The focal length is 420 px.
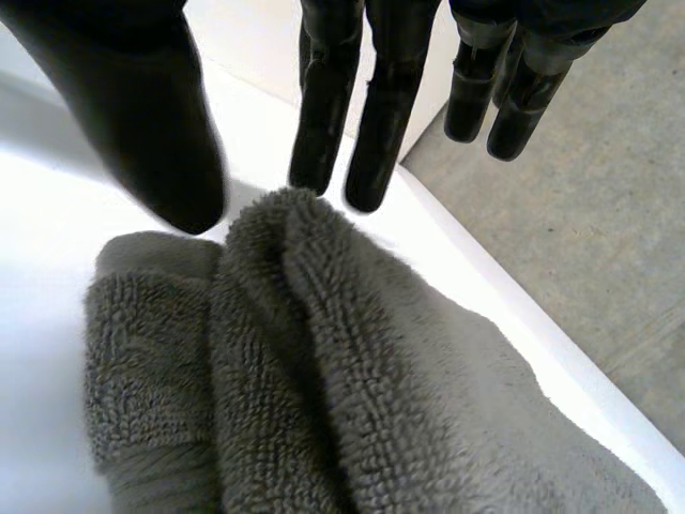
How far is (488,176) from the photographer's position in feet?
2.615

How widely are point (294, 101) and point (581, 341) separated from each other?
604 millimetres

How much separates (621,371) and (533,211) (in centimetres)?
28.0

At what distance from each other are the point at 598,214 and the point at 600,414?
32.6cm

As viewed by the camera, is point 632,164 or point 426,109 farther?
point 426,109

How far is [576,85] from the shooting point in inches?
27.87

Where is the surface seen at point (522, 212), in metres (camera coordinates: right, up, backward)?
(0.322, 0.072, -0.735)

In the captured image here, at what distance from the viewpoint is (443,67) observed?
831 mm

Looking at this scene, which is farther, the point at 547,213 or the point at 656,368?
the point at 547,213

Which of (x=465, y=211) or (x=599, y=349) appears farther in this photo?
(x=465, y=211)

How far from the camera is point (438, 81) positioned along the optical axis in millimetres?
846

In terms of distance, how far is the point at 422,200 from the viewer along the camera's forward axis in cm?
74.8

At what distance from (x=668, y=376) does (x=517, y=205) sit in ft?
1.104

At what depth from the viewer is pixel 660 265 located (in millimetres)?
576

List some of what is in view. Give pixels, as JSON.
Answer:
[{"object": "towel", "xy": [322, 376]}]

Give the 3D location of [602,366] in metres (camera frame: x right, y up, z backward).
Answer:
(0.379, -0.163, -0.602)

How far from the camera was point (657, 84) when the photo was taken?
2.036 ft

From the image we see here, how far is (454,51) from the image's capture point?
818mm
